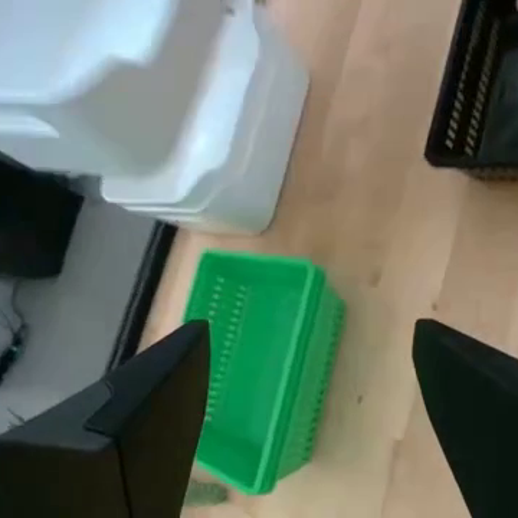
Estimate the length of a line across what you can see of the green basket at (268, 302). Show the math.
True span ~ 15.6 cm
Edge pixels: (225, 481), (278, 256)
Span in the image = sqrt((278 - 225)**2 + (481 - 256)**2) = 231 px
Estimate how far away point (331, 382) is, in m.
0.357
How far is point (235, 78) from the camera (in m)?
0.370
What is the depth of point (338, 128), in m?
0.428
